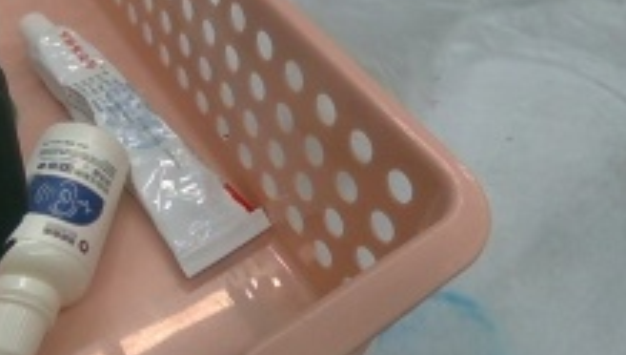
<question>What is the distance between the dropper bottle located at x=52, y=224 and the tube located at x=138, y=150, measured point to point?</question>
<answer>~4.8 centimeters</answer>
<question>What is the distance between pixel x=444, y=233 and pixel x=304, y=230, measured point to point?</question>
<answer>~7.4 centimeters</answer>
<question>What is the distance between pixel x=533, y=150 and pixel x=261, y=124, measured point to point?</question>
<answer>~13.3 centimeters</answer>
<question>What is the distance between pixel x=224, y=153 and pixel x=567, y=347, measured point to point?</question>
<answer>~13.3 centimeters</answer>
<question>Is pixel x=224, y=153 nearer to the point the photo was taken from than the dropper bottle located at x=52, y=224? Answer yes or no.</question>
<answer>no</answer>
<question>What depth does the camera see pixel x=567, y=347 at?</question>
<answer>I'd estimate 21.0 centimeters.</answer>
